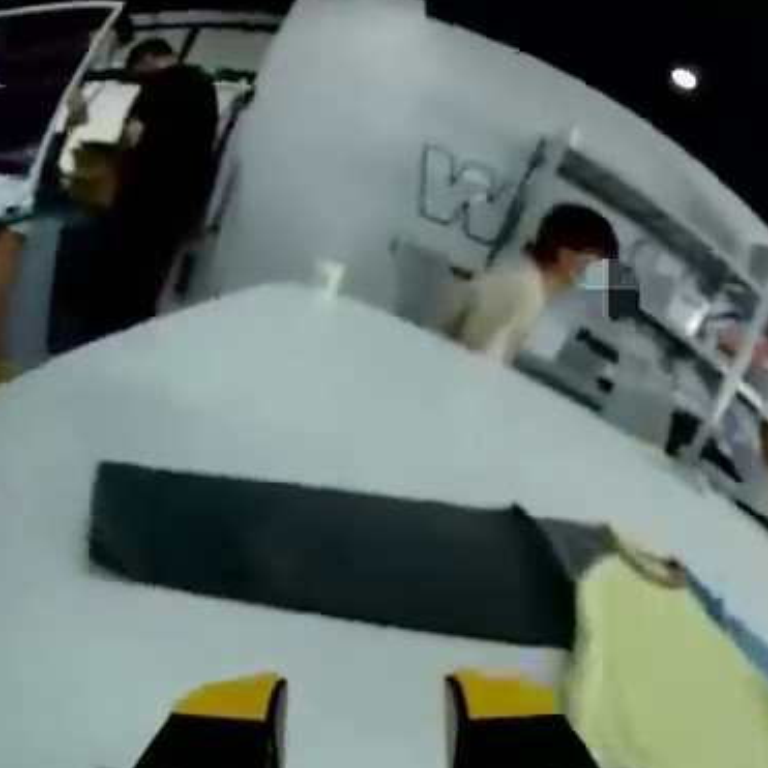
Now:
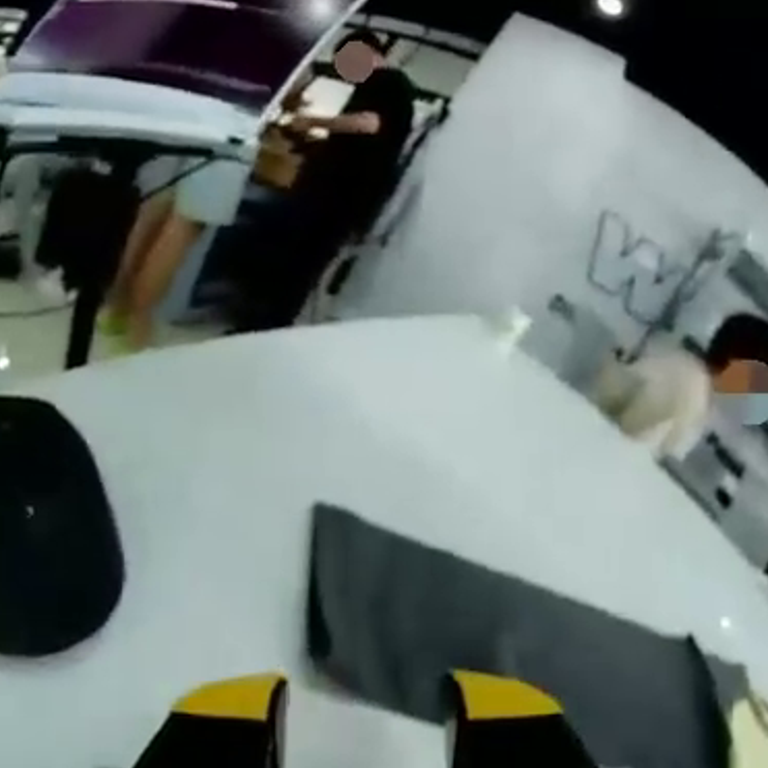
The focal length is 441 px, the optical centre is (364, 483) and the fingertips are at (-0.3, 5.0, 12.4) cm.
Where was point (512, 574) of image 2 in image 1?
[291, 482]
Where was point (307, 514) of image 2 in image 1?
[95, 472]
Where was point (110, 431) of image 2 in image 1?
out of view
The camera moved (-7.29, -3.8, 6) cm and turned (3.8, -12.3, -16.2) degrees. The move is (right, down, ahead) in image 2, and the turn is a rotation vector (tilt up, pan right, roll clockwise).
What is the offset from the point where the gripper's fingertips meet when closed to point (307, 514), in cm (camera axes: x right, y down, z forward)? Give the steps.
In image 1: (95, 472)
Lens distortion: too large to triangulate
Depth by eye ≈ 19.7 cm
Right of the camera = (x − centre x) × depth ÷ focal length = (307 − 364) × 19.7 ÷ 441 = -2.5 cm
Down from the camera = (y − centre y) × depth ÷ focal length = (514 − 483) × 19.7 ÷ 441 = 1.4 cm
From the fingertips = (right, down, depth) − fingertips = (-2.5, 1.4, 19.7) − (-0.3, 5.0, 12.4) = (-2.2, -3.6, 7.3) cm
Between the fingers? no
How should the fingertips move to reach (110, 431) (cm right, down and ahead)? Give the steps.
In image 1: out of view, so can't triangulate
Depth by eye ≈ 17.1 cm
Right of the camera ≈ -11.2 cm
Down from the camera ≈ -2.3 cm
From the fingertips = (right, down, depth) − fingertips = (-11.2, -2.3, 17.1) − (-0.3, 5.0, 12.4) = (-10.9, -7.3, 4.7) cm
Between the fingers? no
